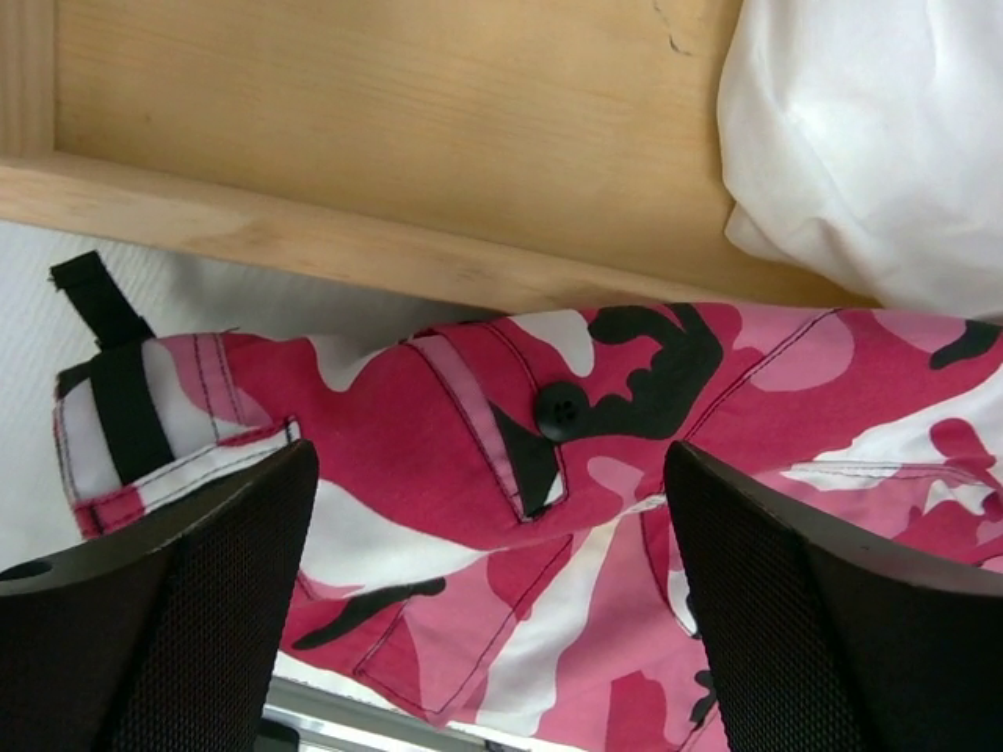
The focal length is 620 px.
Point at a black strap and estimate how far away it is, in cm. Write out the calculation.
Position in the image: (82, 278)
Edge pixels: (82, 316), (119, 290)
Span in pixels = √((119 - 82)² + (316 - 290)²) = 45 px
Actual span ≈ 1.3 cm
Depth = focal length × actual span / span in pixels = 620 × 1.3 / 45 = 17.9 cm
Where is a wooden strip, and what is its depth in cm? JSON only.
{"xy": [74, 195], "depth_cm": 17.0}
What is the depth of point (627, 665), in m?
0.30
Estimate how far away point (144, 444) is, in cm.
16.4
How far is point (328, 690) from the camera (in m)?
0.32
